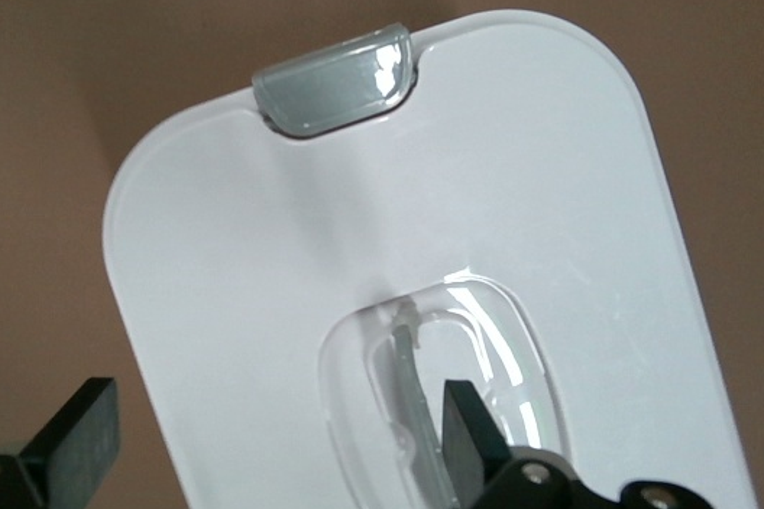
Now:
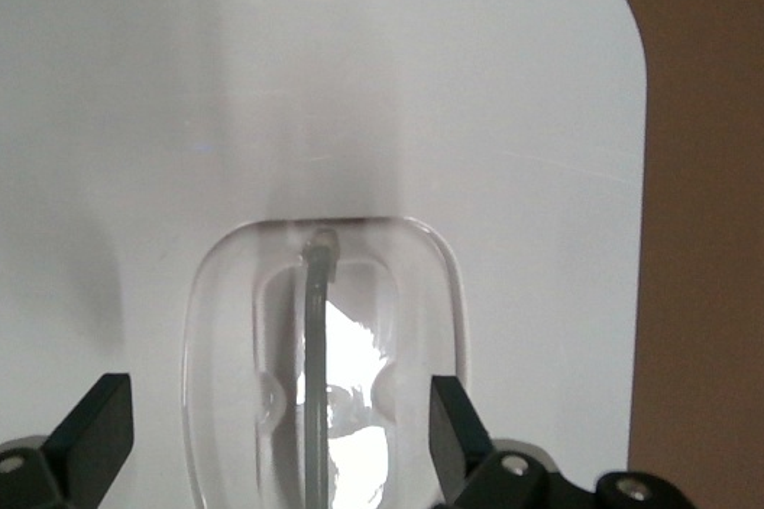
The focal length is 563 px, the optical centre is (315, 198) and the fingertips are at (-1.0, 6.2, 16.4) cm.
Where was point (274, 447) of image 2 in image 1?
[415, 476]
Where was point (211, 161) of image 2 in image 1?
[306, 277]
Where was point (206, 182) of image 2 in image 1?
[307, 294]
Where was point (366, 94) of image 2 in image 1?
[406, 193]
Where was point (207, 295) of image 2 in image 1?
[331, 374]
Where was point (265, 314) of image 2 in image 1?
[378, 378]
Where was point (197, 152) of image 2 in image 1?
[294, 274]
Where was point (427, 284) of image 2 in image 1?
[502, 321]
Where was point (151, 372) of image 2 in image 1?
[305, 439]
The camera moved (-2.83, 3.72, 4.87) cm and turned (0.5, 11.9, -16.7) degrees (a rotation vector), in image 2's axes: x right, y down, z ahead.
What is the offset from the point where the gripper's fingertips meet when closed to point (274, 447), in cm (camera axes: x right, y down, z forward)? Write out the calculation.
In image 1: (415, 476)
Lens distortion: small
With the camera's turn undone = (415, 476) rotated by (-0.5, -11.9, 16.7) degrees = (214, 482)
Parallax in x = 214 − 274 = -60 px
Pixels from centre = 214 − 315 = -101 px
Depth = (focal length × move right − pixels from centre × move ahead) / parallax = (563 × (-2.83) − (-101) × 4.87) / (-60) = (-1593.29 − (-491.87)) / (-60) = -1101.42 / (-60) = 18.4 cm
Right of the camera = (x − centre x) × depth / focal length = (274 − 315) × 18.4 / 563 = -1.3 cm
Down from the camera = (y − centre y) × depth / focal length = (447 − 198) × 18.4 / 563 = 8.1 cm
From the fingertips = (right, down, depth) − fingertips = (-1.3, 8.1, 18.4) − (-1.0, 6.2, 16.4) = (-0.3, 1.9, 2.0) cm
Between the fingers? no
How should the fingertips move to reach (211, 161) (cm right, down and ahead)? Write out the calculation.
In image 1: (306, 277)
Lens distortion: small
With the camera's turn undone = (306, 277) rotated by (-0.5, -11.9, 16.7) degrees = (164, 261)
Parallax in y = 261 − 161 = 100 px
Pixels from centre = 261 − 198 = 63 px
Depth = (focal length × move down − pixels from centre × move ahead) / parallax = (563 × 3.72 − 63 × 4.87) / 100 = (2094.36 − 306.81) / 100 = 1787.55 / 100 = 17.9 cm
Right of the camera = (x − centre x) × depth / focal length = (211 − 315) × 17.9 / 563 = -3.3 cm
Down from the camera = (y − centre y) × depth / focal length = (161 − 198) × 17.9 / 563 = -1.2 cm
From the fingertips = (right, down, depth) − fingertips = (-3.3, -1.2, 17.9) − (-1.0, 6.2, 16.4) = (-2.3, -7.4, 1.5) cm
Between the fingers? no
